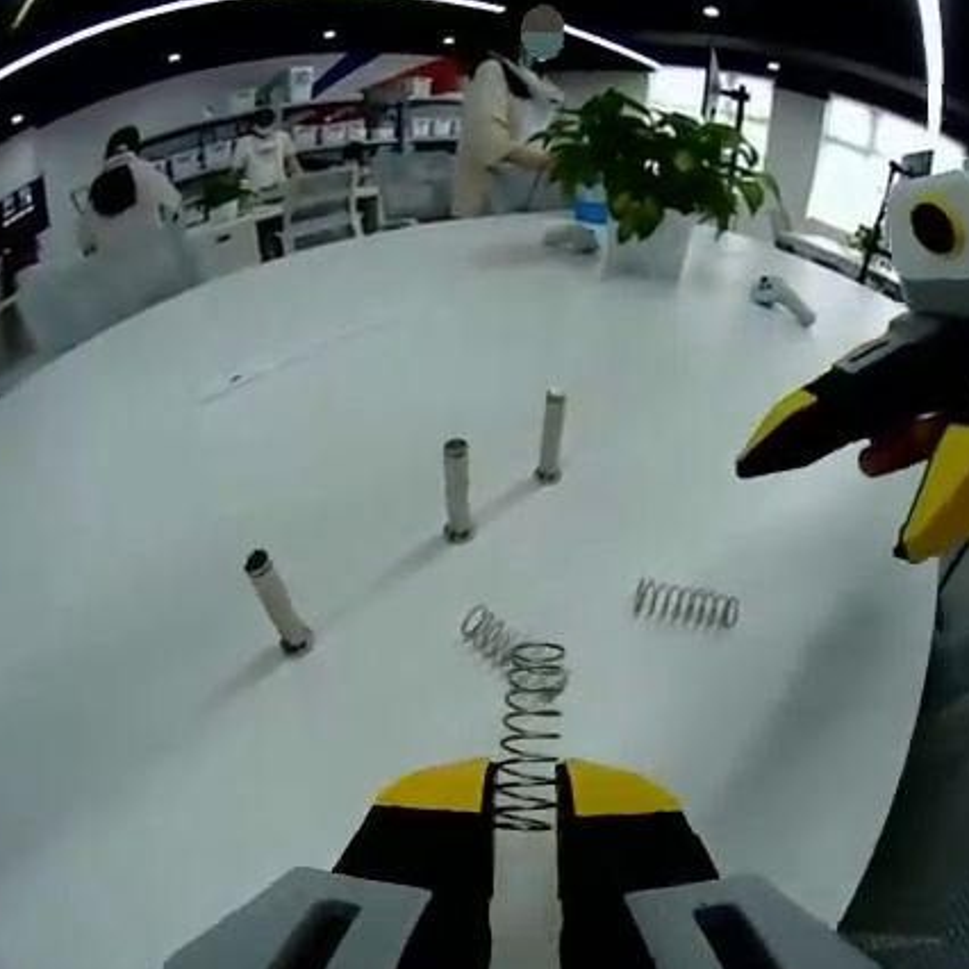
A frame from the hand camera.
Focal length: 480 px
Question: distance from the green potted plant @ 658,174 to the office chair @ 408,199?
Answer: 1.994 m

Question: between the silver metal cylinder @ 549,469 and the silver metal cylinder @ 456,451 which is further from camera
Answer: The silver metal cylinder @ 549,469

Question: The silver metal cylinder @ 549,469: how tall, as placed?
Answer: 0.057 m

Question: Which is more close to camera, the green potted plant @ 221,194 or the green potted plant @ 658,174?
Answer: The green potted plant @ 658,174

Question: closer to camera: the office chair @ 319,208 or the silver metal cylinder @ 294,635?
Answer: The silver metal cylinder

